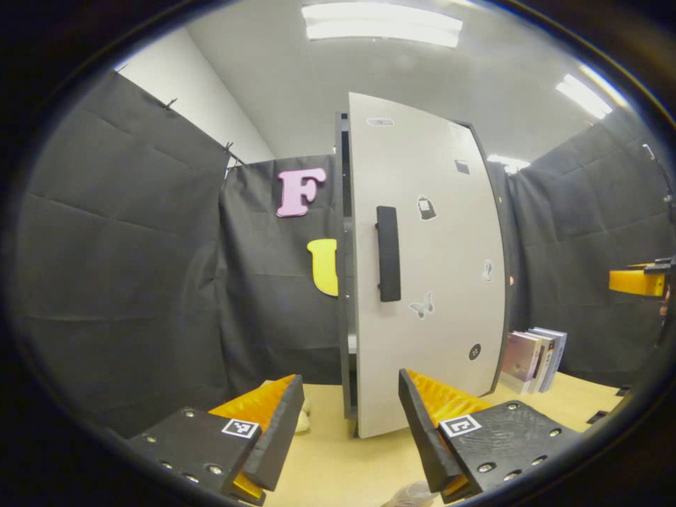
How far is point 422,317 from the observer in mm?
308

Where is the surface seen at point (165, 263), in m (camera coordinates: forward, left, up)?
(0.747, 0.732, -0.042)

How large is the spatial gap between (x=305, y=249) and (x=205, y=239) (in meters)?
0.539

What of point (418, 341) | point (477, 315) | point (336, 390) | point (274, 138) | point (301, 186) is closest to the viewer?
point (418, 341)

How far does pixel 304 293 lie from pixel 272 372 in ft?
1.661

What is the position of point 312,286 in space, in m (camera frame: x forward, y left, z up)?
(1.065, 0.124, -0.178)

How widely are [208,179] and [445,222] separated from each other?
48.39 inches

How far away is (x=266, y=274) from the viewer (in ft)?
3.524

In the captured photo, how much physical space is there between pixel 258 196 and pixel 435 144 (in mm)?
1076

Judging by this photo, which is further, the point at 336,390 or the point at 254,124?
the point at 254,124

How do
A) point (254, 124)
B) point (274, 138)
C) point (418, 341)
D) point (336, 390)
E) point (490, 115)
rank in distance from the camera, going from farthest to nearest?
point (274, 138), point (254, 124), point (490, 115), point (336, 390), point (418, 341)

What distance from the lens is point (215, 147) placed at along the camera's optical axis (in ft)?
3.583

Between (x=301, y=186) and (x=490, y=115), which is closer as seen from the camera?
(x=301, y=186)

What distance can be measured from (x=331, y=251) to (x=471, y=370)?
0.892 meters

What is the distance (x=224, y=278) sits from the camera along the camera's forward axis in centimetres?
106.2

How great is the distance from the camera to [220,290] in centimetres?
102.9

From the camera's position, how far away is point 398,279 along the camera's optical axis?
0.876 ft

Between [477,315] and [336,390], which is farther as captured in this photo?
[336,390]

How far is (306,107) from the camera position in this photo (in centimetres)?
200.9

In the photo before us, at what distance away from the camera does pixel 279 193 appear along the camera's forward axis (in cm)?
125.2

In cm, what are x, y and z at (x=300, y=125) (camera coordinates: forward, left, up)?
(233.7, 47.7, 178.8)

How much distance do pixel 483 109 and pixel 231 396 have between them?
3455 millimetres

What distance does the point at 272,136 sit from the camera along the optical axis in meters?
2.521
